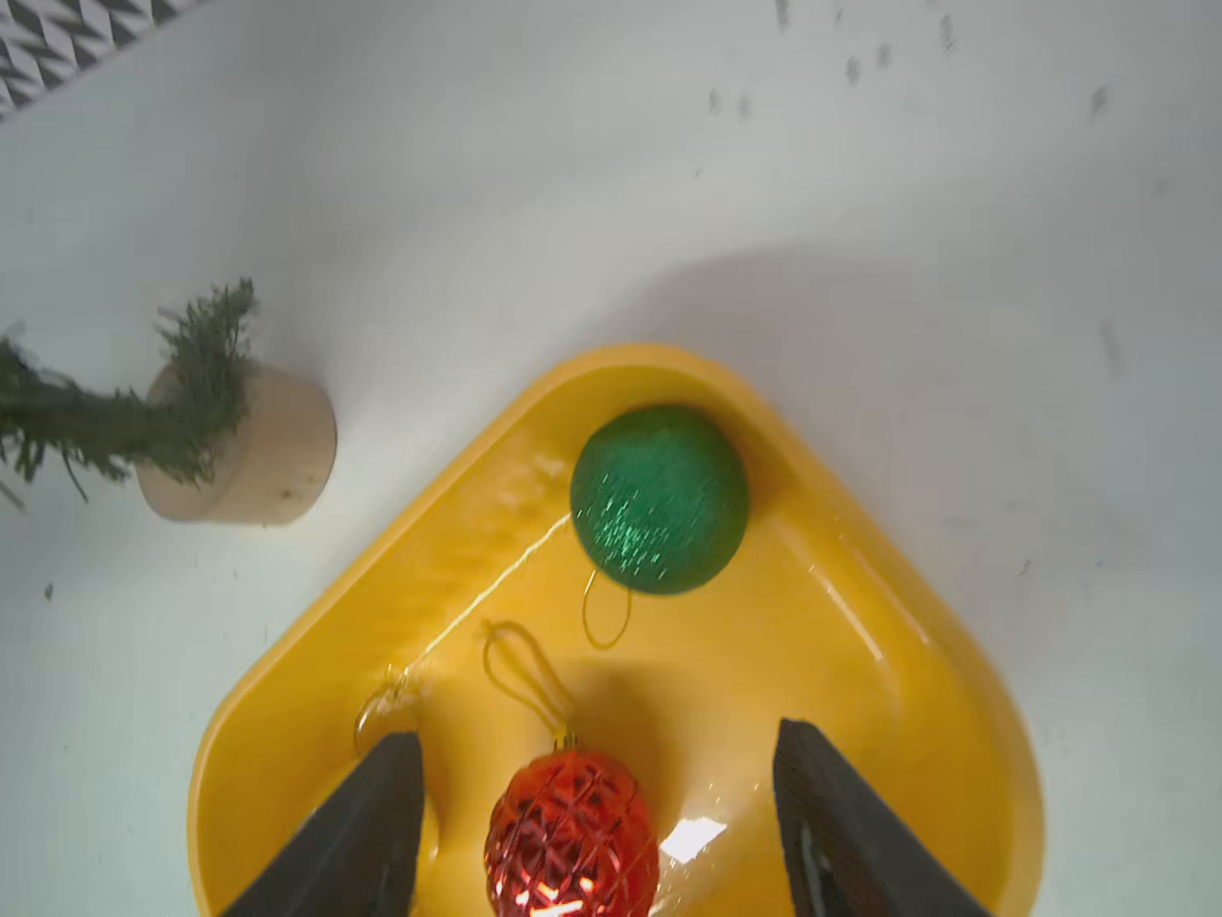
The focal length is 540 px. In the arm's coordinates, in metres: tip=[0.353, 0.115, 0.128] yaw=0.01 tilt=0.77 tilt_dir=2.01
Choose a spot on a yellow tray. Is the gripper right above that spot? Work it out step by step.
Yellow tray: at (817, 635)
Going straight down, the gripper lands at: (671, 665)
Offset right in the picture: about 0.049 m
Offset up in the picture: about 0.012 m
Picture right, in the arm's axes = (cos(yaw), sin(yaw)) = (cos(0.01), sin(0.01)) = (1.000, 0.010)
Picture up, in the arm's axes = (-sin(yaw), cos(yaw)) = (-0.010, 1.000)
Move = offset right * picture right + offset up * picture up = 0.049 * (1.000, 0.010) + 0.012 * (-0.010, 1.000) = (0.049, 0.012) m
Goal = tip + move = (0.353, 0.115) + (0.049, 0.012) = (0.402, 0.127) m
Length of the move = sqrt(0.049^2 + 0.012^2) = 0.050 m
Lined up (within 0.02 m)? 0.050 >= 0.02, so no
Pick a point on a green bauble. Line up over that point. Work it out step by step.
Green bauble: at (661, 489)
Going straight down, the gripper lands at: (671, 665)
Offset right in the picture: about 0.010 m
Offset up in the picture: about 0.052 m
Picture right, in the arm's axes = (cos(yaw), sin(yaw)) = (cos(0.01), sin(0.01)) = (1.000, 0.010)
Picture up, in the arm's axes = (-sin(yaw), cos(yaw)) = (-0.010, 1.000)
Move = offset right * picture right + offset up * picture up = 0.010 * (1.000, 0.010) + 0.052 * (-0.010, 1.000) = (0.009, 0.052) m
Goal = tip + move = (0.353, 0.115) + (0.009, 0.052) = (0.362, 0.167) m
Length of the move = sqrt(0.009^2 + 0.052^2) = 0.053 m
Lined up to begin with (within 0.02 m)? 0.053 >= 0.02, so no
